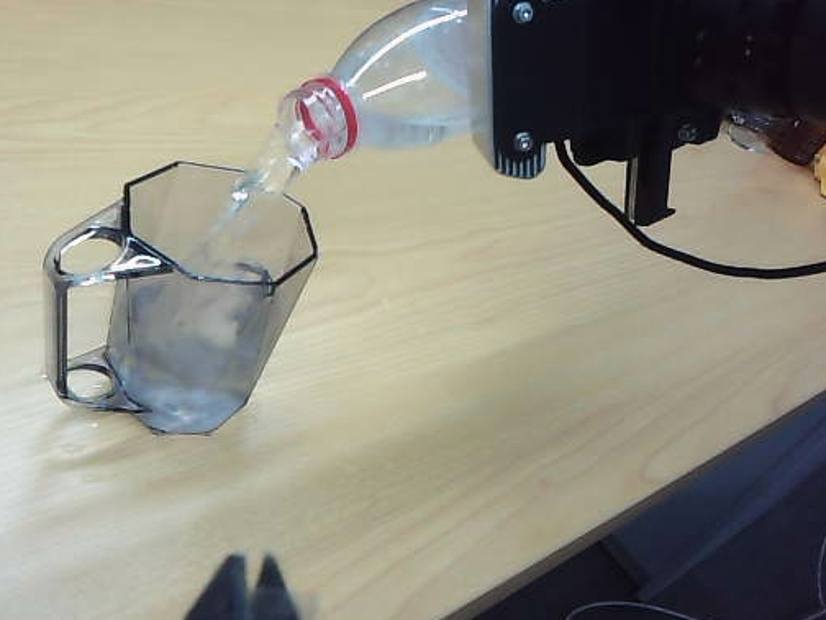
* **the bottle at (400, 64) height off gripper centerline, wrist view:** 13mm up.
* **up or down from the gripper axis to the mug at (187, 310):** Down.
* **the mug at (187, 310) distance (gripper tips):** 198mm.
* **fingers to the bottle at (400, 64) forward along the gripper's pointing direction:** 237mm.
